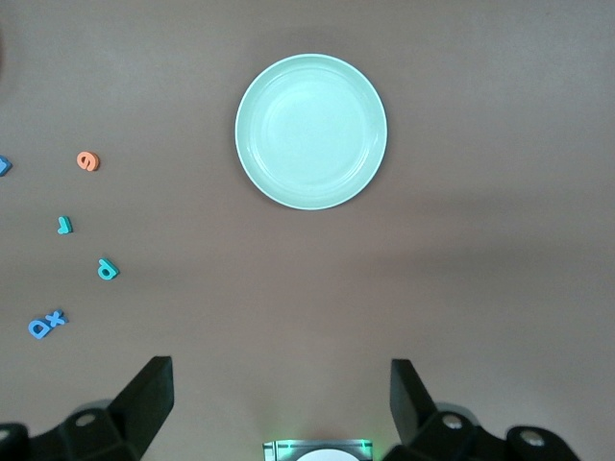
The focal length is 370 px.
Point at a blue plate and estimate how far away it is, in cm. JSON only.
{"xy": [310, 124], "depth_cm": 50.0}
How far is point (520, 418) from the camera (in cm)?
63.9
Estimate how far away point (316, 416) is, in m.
0.644
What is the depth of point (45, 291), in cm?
58.1
